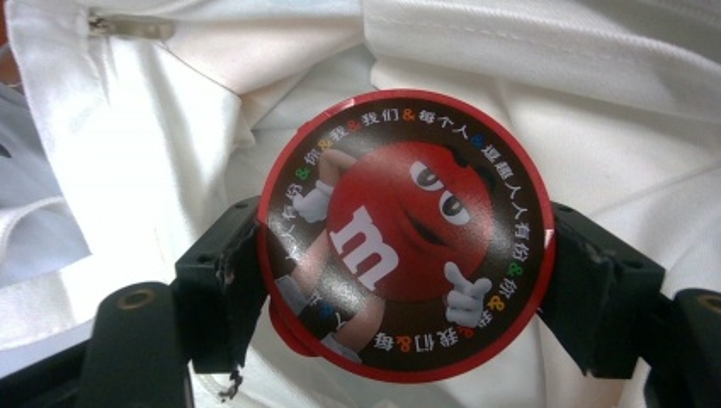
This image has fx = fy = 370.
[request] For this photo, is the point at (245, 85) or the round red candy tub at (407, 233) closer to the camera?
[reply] The round red candy tub at (407, 233)
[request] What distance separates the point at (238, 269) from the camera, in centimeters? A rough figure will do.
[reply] 8 cm
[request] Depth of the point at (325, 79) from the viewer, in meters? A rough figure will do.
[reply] 0.23 m
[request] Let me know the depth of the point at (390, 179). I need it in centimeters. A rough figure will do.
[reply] 9 cm
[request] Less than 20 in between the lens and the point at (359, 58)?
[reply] Yes
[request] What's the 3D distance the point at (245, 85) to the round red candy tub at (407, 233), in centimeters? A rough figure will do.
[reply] 13 cm
